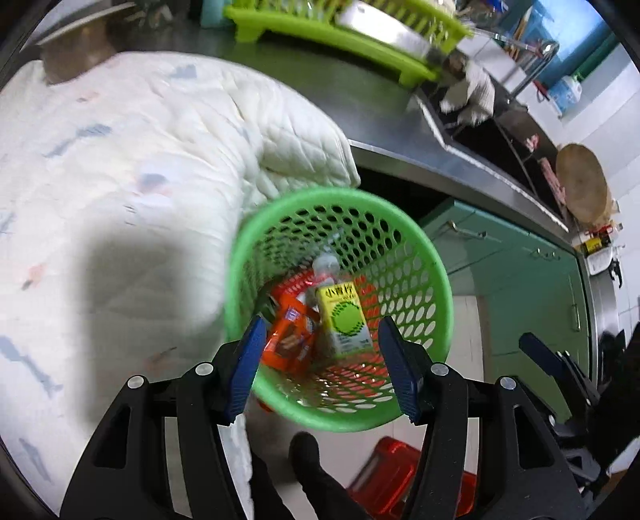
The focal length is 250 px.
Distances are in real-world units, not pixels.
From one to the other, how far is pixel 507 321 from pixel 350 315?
1228mm

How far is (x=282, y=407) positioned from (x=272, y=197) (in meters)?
0.218

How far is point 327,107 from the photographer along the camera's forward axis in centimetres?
25.2

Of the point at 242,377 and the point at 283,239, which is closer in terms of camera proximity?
the point at 242,377

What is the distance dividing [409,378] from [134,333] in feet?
0.471

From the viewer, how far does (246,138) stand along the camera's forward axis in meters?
0.191

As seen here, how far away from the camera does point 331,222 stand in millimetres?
329

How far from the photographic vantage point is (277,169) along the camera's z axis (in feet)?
0.836

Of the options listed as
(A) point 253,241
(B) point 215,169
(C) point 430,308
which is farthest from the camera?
(C) point 430,308

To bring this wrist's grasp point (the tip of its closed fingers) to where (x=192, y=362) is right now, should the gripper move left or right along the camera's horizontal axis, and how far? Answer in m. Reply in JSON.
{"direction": "left", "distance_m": 0.074}

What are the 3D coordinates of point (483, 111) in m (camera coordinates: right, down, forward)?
(0.290, -0.265, 0.314)

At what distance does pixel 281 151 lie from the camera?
0.229 metres

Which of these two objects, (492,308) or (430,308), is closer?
(430,308)

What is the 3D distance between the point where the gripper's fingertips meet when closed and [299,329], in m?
0.221

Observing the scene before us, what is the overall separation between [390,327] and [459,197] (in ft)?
1.028

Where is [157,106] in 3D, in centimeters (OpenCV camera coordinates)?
(-15.8, -14.5, 16.2)

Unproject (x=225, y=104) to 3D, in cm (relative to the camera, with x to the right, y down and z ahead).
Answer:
(-9.0, -14.2, 18.3)

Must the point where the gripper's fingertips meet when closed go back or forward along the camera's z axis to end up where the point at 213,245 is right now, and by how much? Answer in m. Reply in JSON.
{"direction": "forward", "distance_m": 0.019}

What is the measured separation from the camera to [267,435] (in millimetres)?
712

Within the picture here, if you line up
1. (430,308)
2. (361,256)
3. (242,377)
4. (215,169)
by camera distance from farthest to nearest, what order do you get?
(361,256) > (430,308) > (215,169) > (242,377)

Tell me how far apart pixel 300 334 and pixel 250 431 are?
26.20 inches

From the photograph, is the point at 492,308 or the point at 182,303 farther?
the point at 492,308

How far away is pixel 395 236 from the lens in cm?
33.3

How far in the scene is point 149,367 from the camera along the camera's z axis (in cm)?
10.5

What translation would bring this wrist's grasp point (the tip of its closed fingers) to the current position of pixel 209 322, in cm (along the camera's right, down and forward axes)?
(-6.8, 0.4, 0.4)

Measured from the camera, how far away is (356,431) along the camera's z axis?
19.5cm

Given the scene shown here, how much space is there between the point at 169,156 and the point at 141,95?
11.5cm
